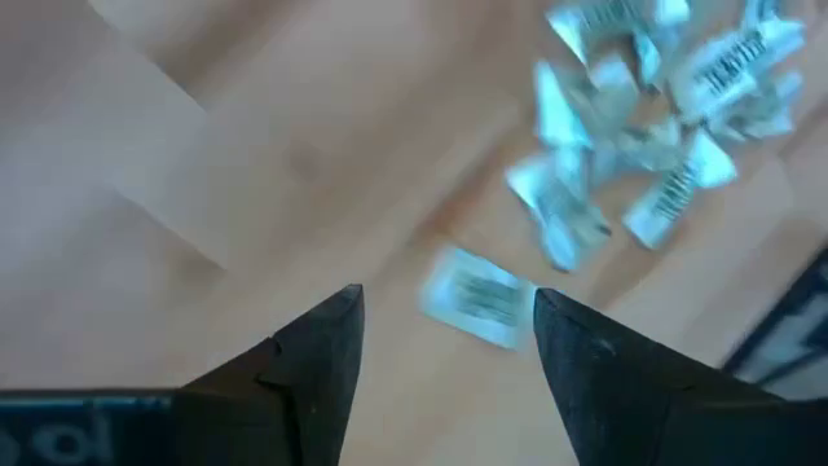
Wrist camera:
The stray packet near (x=479, y=298) — how far ahead of the fingertips along the approach axis? (in m) A rough figure will do. Leave out the unit. 0.08
Is the stray packet near (x=479, y=298) leftward or rightward of the gripper? right
